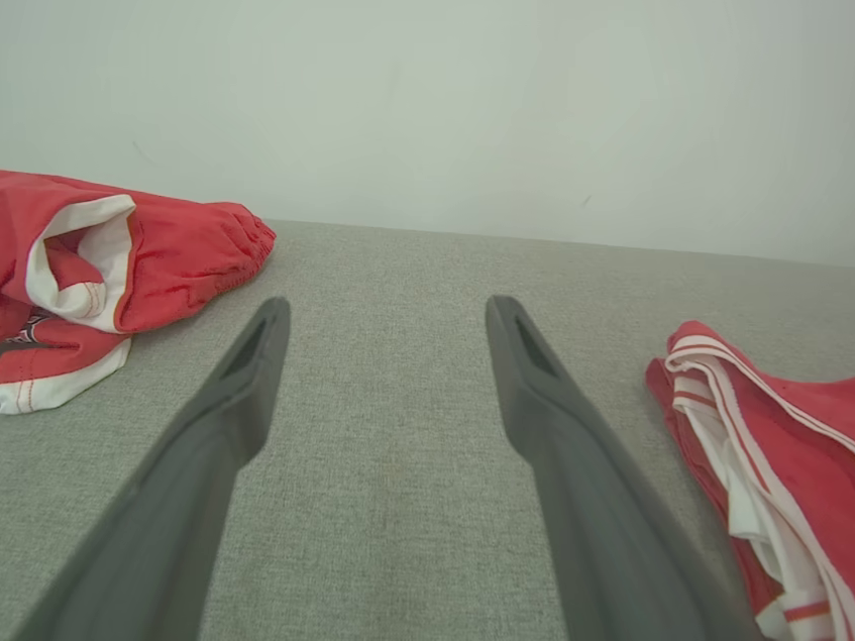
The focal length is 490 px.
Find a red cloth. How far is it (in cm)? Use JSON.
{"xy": [110, 258], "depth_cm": 29.6}
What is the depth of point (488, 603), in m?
0.19
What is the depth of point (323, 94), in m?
0.59
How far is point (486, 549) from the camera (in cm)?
20.5
